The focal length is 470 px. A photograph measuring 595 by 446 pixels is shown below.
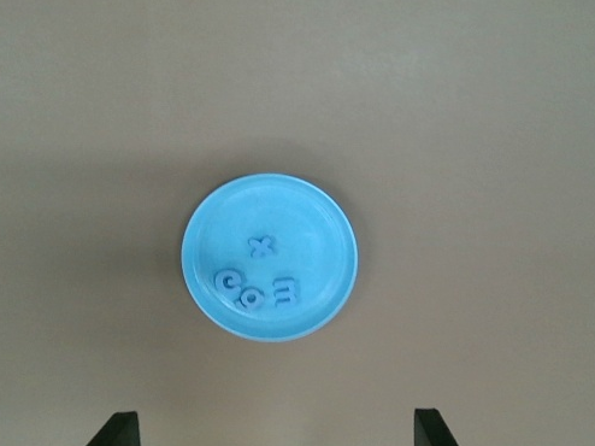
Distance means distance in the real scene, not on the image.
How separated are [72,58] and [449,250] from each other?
0.462 meters

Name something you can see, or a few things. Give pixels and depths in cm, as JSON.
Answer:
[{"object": "blue plate", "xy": [205, 224], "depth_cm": 52.5}]

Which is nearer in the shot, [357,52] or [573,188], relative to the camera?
[357,52]

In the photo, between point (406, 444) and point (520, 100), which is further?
point (406, 444)

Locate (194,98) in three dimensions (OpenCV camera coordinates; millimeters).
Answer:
(-109, -132, 503)

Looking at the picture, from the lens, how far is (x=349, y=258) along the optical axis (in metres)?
0.526

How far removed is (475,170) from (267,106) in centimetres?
24.1

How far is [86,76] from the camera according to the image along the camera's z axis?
0.498 m

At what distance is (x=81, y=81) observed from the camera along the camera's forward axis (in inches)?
19.64

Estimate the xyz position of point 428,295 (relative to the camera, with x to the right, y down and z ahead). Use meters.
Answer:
(0.159, 0.089, 0.559)

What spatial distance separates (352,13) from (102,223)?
1.163 ft

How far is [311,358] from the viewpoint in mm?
578

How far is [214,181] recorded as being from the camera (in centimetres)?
52.5

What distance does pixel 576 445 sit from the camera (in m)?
0.614

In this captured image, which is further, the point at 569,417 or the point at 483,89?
the point at 569,417

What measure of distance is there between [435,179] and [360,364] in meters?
0.247

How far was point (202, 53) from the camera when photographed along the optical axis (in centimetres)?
49.3

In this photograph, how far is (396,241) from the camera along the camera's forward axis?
1.779 ft
